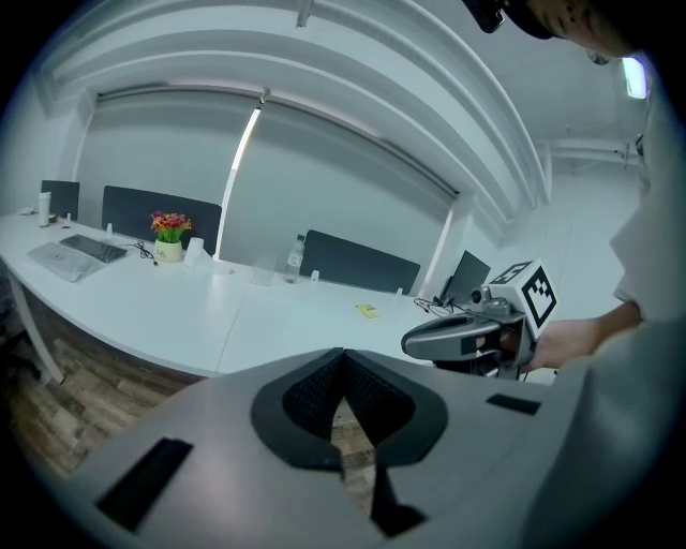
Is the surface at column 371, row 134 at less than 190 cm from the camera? Yes.
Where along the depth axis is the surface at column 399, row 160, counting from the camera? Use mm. 1059 mm.
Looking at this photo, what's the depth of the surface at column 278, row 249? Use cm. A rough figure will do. 101 cm.
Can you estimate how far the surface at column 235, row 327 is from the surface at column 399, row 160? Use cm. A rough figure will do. 140 cm.
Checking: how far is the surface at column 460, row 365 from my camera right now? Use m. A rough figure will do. 0.16 m.
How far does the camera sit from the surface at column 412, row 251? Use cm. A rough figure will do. 134 cm.
